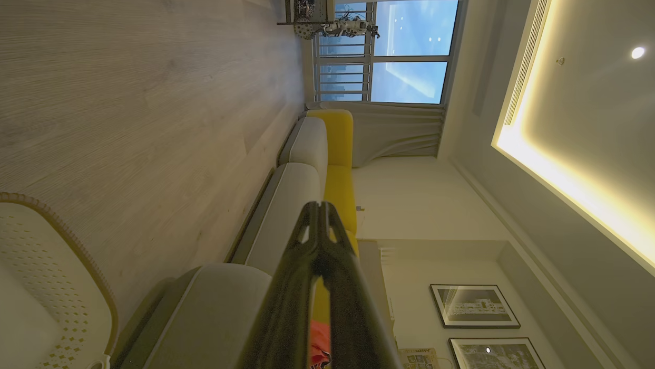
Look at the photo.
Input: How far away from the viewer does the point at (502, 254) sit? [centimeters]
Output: Approx. 251.4 centimeters.
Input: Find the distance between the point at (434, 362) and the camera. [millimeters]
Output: Approx. 1780 millimeters.
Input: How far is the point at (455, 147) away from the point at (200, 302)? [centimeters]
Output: Approx. 394.5 centimeters.
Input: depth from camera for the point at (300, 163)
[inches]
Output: Approx. 75.2 inches.
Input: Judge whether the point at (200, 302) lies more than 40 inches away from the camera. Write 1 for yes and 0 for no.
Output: 0
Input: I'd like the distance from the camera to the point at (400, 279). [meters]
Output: Approx. 2.457 meters.
